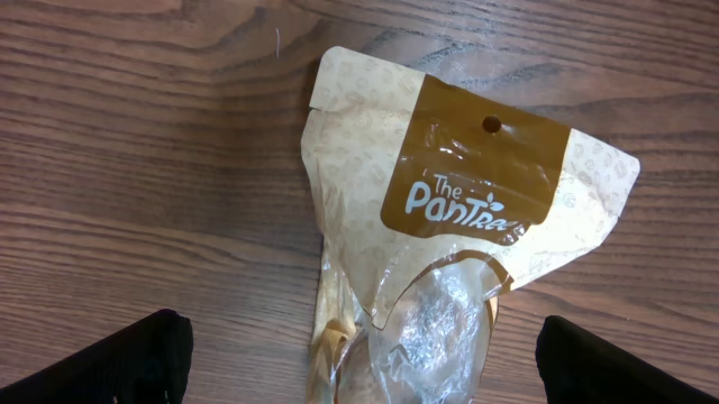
vertical fingertip jog to the cream snack pouch at pixel (360, 168) in wrist frame (mm): 18 up
depth to the cream snack pouch at pixel (360, 168) (mm): 151
